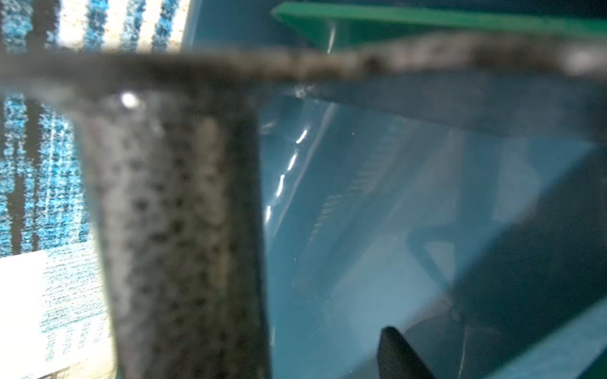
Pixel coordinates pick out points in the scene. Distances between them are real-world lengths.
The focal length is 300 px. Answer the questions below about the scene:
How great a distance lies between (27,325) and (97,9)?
0.864ft

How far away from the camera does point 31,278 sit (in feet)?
0.700

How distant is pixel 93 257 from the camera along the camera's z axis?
0.773 feet

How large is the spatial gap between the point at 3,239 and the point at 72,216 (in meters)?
0.034

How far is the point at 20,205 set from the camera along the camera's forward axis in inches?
6.51

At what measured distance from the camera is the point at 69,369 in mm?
363

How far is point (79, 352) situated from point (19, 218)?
24.8 centimetres

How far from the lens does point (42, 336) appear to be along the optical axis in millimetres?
277

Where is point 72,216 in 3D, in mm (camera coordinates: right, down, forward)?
(-147, 16, 192)

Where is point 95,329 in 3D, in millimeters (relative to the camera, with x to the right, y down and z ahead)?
(-221, 139, 325)

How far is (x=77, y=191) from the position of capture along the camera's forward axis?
7.08 inches

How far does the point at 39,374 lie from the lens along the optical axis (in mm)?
329

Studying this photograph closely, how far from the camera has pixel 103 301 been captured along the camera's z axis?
291mm

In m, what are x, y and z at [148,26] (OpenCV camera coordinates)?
(-0.070, -0.069, 0.133)

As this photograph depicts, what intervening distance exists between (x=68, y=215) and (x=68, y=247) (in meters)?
0.034

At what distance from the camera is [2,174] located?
14.7 cm
